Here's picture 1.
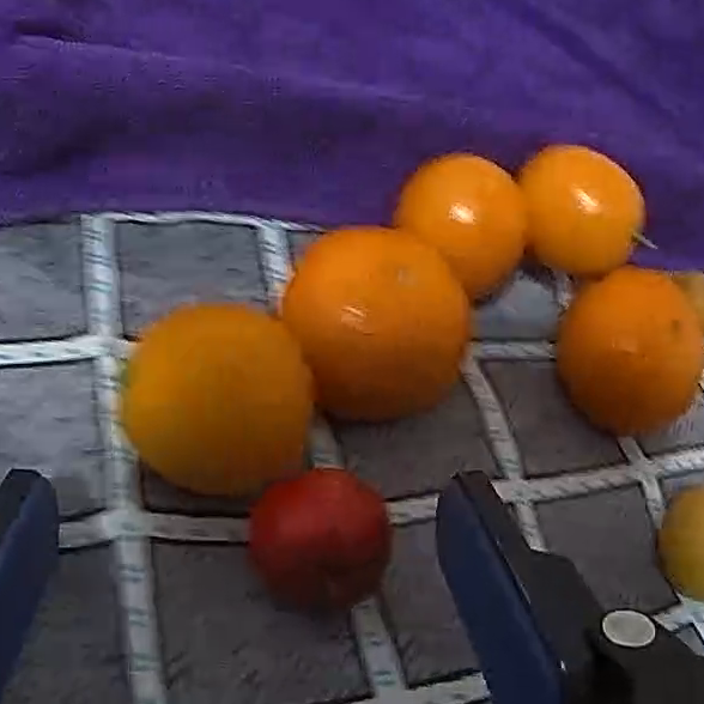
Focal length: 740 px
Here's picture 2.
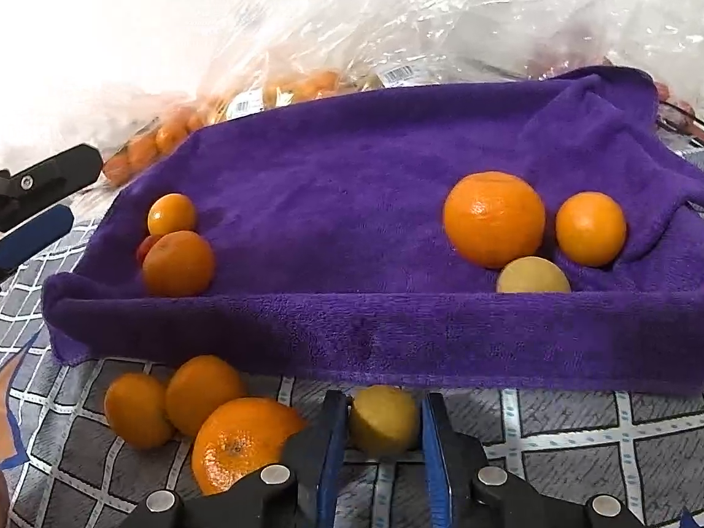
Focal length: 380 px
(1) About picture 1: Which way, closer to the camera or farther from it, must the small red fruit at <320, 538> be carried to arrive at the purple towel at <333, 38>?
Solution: farther
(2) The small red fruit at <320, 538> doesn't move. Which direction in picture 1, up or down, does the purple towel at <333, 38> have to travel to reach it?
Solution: down
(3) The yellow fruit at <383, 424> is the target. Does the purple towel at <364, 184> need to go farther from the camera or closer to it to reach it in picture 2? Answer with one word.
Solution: closer
